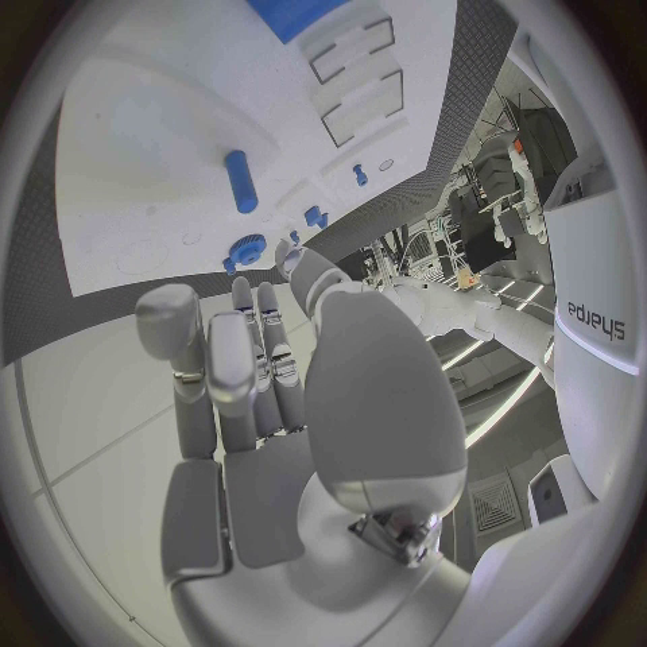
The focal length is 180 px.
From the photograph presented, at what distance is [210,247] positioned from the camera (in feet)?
0.70

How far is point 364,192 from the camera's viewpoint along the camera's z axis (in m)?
0.26

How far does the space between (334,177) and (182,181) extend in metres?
0.17

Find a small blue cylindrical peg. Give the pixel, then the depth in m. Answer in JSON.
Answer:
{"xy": [241, 182], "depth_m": 0.105}

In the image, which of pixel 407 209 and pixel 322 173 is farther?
pixel 407 209

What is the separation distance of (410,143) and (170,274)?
0.35 m

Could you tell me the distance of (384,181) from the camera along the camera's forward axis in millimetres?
242

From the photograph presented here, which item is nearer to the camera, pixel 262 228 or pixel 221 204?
pixel 221 204

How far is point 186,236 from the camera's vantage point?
16.5 centimetres

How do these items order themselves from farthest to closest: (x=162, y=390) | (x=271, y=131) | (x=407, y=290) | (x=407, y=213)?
(x=162, y=390) > (x=407, y=213) > (x=407, y=290) > (x=271, y=131)

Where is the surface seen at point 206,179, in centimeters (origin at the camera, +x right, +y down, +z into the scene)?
(-9.2, -9.5, 11.6)

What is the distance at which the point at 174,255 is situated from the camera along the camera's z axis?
17.9cm

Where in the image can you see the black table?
[464, 42]

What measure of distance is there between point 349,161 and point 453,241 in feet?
11.44

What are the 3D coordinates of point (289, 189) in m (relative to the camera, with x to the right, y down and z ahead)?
(-0.033, -0.123, 0.187)

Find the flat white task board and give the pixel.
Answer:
(148,163)

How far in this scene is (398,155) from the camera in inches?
7.30

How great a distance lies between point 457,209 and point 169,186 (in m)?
2.20

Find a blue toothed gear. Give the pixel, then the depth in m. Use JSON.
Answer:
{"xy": [245, 250], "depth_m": 0.252}

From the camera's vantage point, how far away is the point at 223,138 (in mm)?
91

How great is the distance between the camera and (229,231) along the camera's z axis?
206 mm
